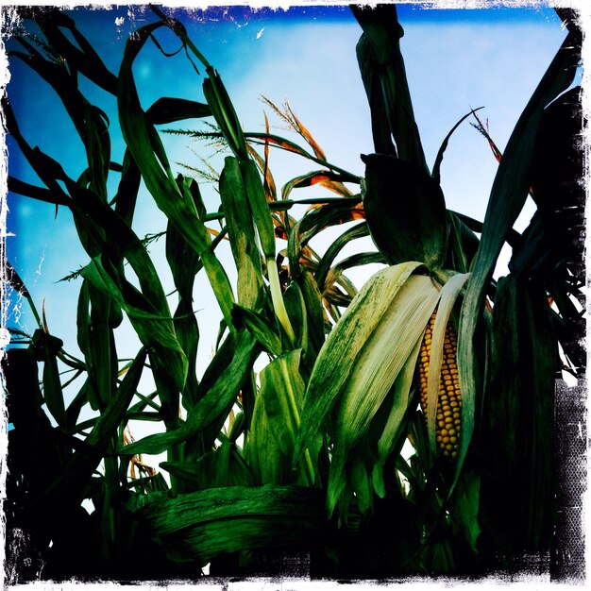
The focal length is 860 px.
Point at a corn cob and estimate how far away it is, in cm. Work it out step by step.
Position in the image: (445, 389)
Endpoints: (435, 312), (450, 457)
Span in pixels = √((450 - 435)² + (457 - 312)²) = 146 px
Actual span ≈ 16.7 cm
Distance = focal length · actual span / span in pixels = 860 · 16.7 / 146 = 98.4 cm
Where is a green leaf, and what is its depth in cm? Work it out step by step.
Position in the image: (501, 223)
Endpoints: (452, 487), (569, 34)
Span in pixels = √((569 - 452)² + (487 - 34)²) = 468 px
Actual span ≈ 55.0 cm
Distance = focal length · actual span / span in pixels = 860 · 55.0 / 468 = 101.1 cm
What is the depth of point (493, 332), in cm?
98.3
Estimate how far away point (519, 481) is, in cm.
95.7
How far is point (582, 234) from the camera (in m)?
1.03
